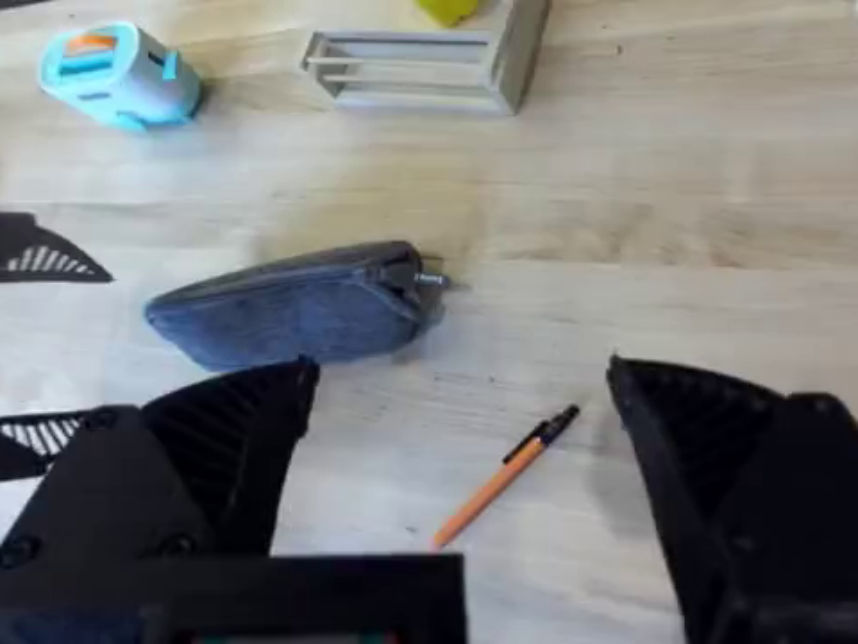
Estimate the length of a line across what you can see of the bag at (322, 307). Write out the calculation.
Physical size ≈ 22.8 cm
Edges: (166, 339), (448, 283)
Size in the image = sqrt((448 - 166)^2 + (339 - 283)^2) = 288 px
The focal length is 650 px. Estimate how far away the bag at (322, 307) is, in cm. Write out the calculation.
Distance = focal length * physical size / size in the image = 650 * 22.8 / 288 = 51.5 cm
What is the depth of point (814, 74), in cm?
44.6
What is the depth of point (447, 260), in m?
0.526
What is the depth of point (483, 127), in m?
0.539
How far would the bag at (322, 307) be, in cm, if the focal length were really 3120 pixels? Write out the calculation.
Distance = focal length * physical size / size in the image = 3120 * 22.8 / 288 = 247.0 cm
